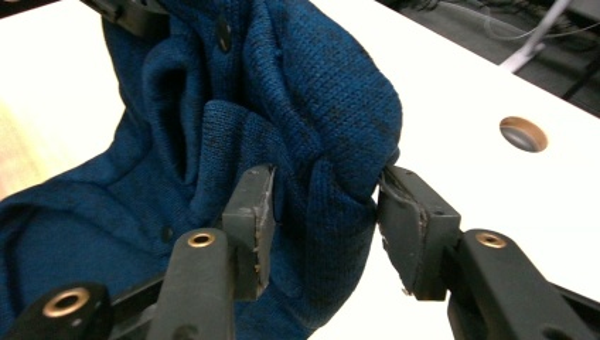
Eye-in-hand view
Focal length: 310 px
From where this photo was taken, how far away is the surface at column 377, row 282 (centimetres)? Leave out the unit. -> 23.0
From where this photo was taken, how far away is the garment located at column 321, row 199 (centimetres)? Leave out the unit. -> 10.9
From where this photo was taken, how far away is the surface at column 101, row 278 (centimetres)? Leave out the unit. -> 22.1
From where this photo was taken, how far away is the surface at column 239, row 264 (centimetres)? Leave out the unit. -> 7.2
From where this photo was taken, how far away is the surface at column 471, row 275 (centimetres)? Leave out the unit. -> 6.1
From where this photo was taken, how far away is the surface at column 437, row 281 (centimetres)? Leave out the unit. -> 7.6
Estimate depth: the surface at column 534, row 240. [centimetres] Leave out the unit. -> 25.6
